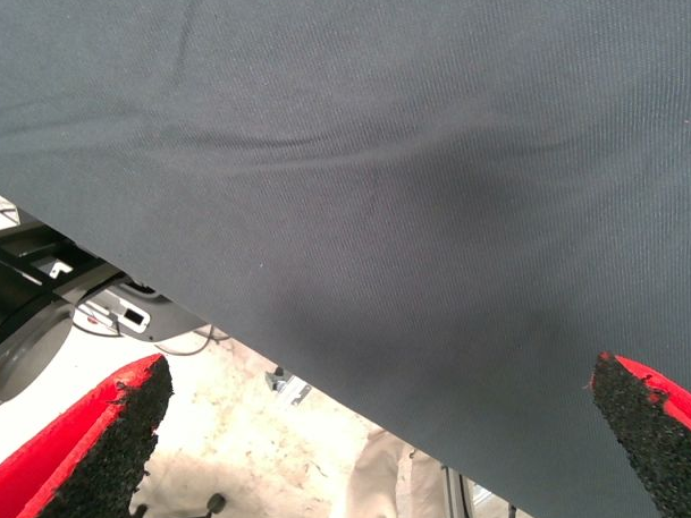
**Question:** Let me know the depth of the surface at (352,31). Use mm. Use a full sentence.
**Answer:** Judging by eye, the surface at (352,31) is 131 millimeters from the camera.

**Question:** Which is at less depth: the surface at (317,476) or the surface at (572,382)? Use a full sentence.
**Answer:** Depth-wise, of the surface at (317,476) and the surface at (572,382), the nearer is the surface at (572,382).

**Question:** Give the depth of the surface at (167,245) relative to the camera. Use mm. Use a full sentence.
**Answer:** The surface at (167,245) is at a depth of 170 millimeters.

**Question:** Tell me the distance from the viewpoint to the surface at (410,441). Use mm. Use a full sentence.
**Answer:** The distance between the camera and the surface at (410,441) comes out to 203 millimeters.

**Question:** Under 83 millimeters from the camera, the surface at (631,358)?
**Answer:** No

**Question:** depth from camera for the surface at (262,93)
Use mm. Use a full sentence.
**Answer:** The z-distance from the camera to the surface at (262,93) is 142 millimeters.

**Question:** how far the surface at (167,245) from the surface at (262,93)
Use mm. Use a full sentence.
**Answer:** The straight-line distance between the surface at (167,245) and the surface at (262,93) is 70 millimeters.

